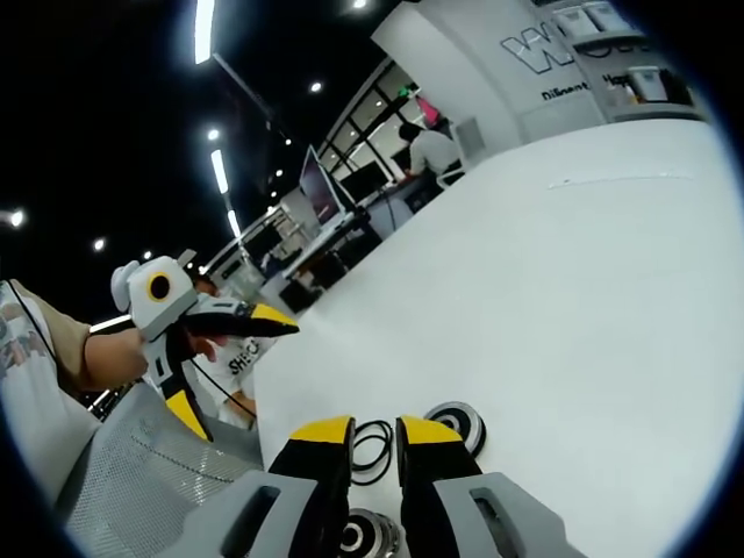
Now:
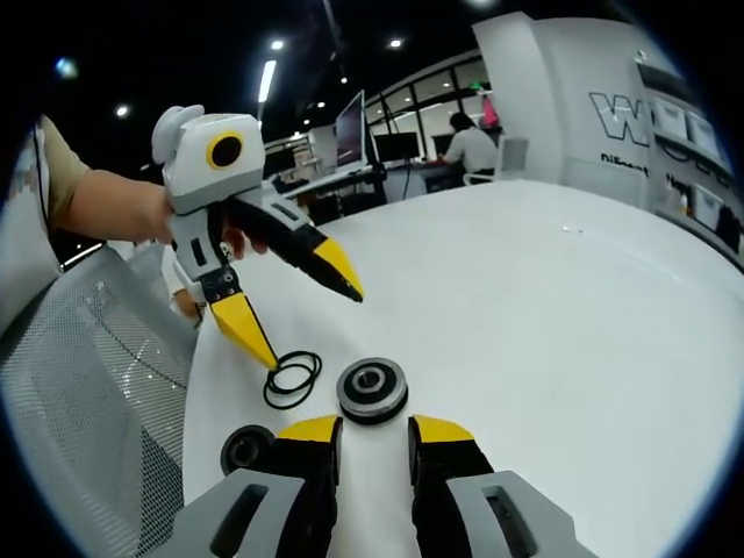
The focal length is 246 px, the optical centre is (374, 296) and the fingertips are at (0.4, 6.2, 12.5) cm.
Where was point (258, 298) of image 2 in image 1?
[290, 377]
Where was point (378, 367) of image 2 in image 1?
[450, 414]
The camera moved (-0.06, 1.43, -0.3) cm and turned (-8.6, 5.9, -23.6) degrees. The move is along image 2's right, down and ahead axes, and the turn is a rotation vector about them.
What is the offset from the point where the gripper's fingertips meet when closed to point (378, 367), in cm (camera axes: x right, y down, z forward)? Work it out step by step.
In image 1: (450, 414)
Lens distortion: too large to triangulate
Estimated depth ≈ 14.7 cm
Right of the camera ≈ 0.2 cm
Down from the camera ≈ 4.4 cm
From the fingertips = (right, down, depth) - fingertips = (0.2, 4.4, 14.7) - (0.4, 6.2, 12.5) = (-0.2, -1.8, 2.2) cm
Between the fingers? no
